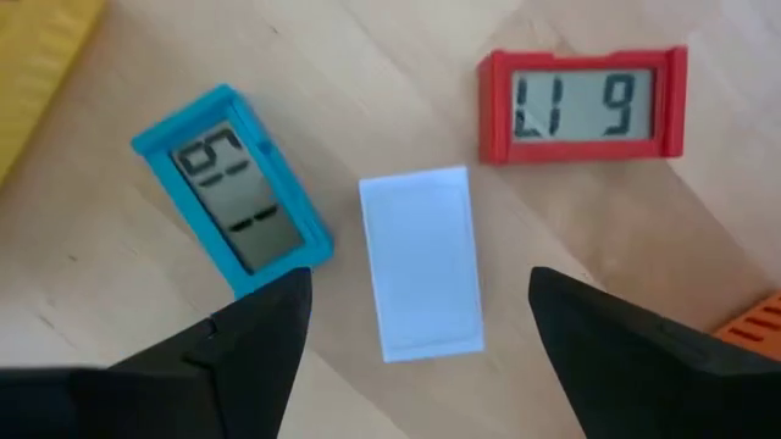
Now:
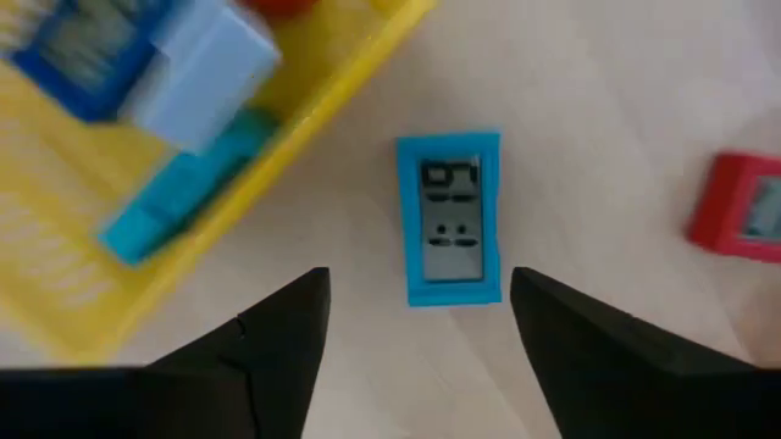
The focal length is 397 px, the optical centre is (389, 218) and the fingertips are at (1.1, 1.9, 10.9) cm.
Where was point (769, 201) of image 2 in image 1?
[530, 97]
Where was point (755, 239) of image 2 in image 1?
[536, 141]
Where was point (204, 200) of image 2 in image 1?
out of view
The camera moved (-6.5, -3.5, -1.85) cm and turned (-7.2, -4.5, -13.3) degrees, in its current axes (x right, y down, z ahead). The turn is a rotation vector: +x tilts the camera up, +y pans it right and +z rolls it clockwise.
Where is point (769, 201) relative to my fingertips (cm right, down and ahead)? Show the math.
Same point in image 1: (530, 97)
Lens distortion: small
Without the rotation = (530, 97) rotated by (7.2, 4.5, 13.3) degrees = (605, 78)
Disparity in x = 605 - 769 = -164 px
Pixels from centre = 605 - 389 = 216 px
Depth = (focal length × move right - pixels from centre × move ahead) / disparity = (397 × (-6.5) - 216 × (-1.85)) / (-164) = (-2580.5 - (-399.6)) / (-164) = -2180.9 / (-164) = 13.3 cm
Right of the camera ≈ 12.9 cm
Down from the camera ≈ -0.5 cm
From the fingertips = (right, down, depth) - fingertips = (12.9, -0.5, 13.3) - (1.1, 1.9, 10.9) = (11.8, -2.4, 2.4) cm
Between the fingers? no
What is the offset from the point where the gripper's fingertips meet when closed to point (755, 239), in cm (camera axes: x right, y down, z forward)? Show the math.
Same point in image 1: (536, 141)
Lens distortion: small
Without the rotation = (536, 141) rotated by (7.2, 4.5, 13.3) degrees = (598, 127)
Disparity in x = 598 - 755 = -157 px
Pixels from centre = 598 - 389 = 209 px
Depth = (focal length × move right - pixels from centre × move ahead) / disparity = (397 × (-6.5) - 209 × (-1.85)) / (-157) = (-2580.5 - (-386.65)) / (-157) = -2193.85 / (-157) = 14.0 cm
Right of the camera ≈ 13.1 cm
Down from the camera ≈ 0.8 cm
From the fingertips = (right, down, depth) - fingertips = (13.1, 0.8, 14.0) - (1.1, 1.9, 10.9) = (12.0, -1.1, 3.1) cm
Between the fingers? no
